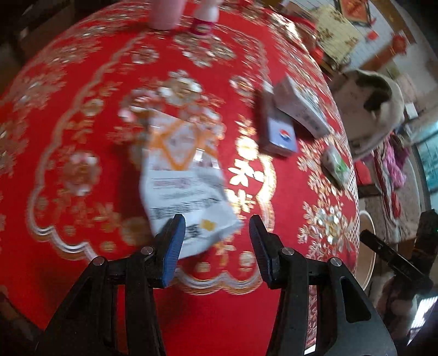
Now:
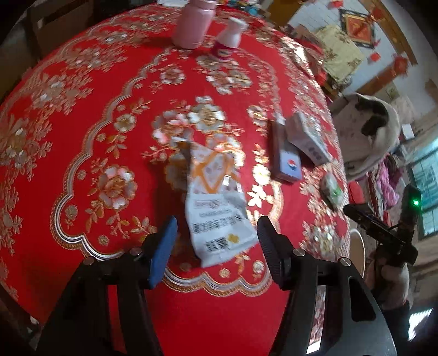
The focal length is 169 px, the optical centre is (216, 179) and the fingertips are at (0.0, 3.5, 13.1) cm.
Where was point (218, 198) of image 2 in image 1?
[189, 176]
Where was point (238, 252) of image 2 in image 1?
[218, 242]
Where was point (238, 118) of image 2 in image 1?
[218, 90]
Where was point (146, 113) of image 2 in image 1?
[115, 94]
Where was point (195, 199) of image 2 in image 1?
[155, 177]
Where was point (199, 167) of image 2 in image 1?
[159, 138]
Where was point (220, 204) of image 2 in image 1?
[191, 183]
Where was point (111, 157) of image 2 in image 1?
[78, 143]
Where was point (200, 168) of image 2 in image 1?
[162, 139]
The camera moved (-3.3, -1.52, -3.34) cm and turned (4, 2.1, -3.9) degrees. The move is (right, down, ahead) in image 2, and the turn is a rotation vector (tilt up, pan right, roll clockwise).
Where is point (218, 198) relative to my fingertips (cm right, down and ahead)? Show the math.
Same point in image 1: (189, 176)
Lens distortion: small
Corrected for the turn = (189, 176) rotated by (-4, -2.1, 3.9) degrees = (182, 186)
Parallax in x = 182 - 218 = -36 px
Pixels from centre = 182 - 216 = -34 px
Depth = (focal length × move right - pixels from centre × move ahead) / parallax = (169 × (-3.3) - (-34) × (-3.34)) / (-36) = (-557.7 - 113.56) / (-36) = -671.26 / (-36) = 18.6 cm
Right of the camera = (x - centre x) × depth / focal length = (218 - 216) × 18.6 / 169 = 0.2 cm
Down from the camera = (y - centre y) × depth / focal length = (198 - 179) × 18.6 / 169 = 2.1 cm
Offset = (right, down, depth) - fingertips = (0.2, 2.1, 18.6) - (0.0, 3.5, 13.1) = (0.2, -1.4, 5.5) cm
Is that point where the fingertips would close? no
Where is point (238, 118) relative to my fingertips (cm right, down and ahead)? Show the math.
Same point in image 1: (218, 90)
Lens distortion: significant, but it mostly cancels in the depth
Corrected for the turn = (218, 90) rotated by (-4, -2.1, 3.9) degrees = (217, 105)
Parallax in x = 217 - 238 = -21 px
Pixels from centre = 217 - 216 = 1 px
Depth = (focal length × move right - pixels from centre × move ahead) / parallax = (169 × (-3.3) - 1 × (-3.34)) / (-21) = (-557.7 - (-3.34)) / (-21) = -554.36 / (-21) = 26.4 cm
Right of the camera ≈ 3.6 cm
Down from the camera ≈ -10.0 cm
Offset = (right, down, depth) - fingertips = (3.6, -10.0, 26.4) - (0.0, 3.5, 13.1) = (3.6, -13.5, 13.3) cm
Is that point where the fingertips would close? no
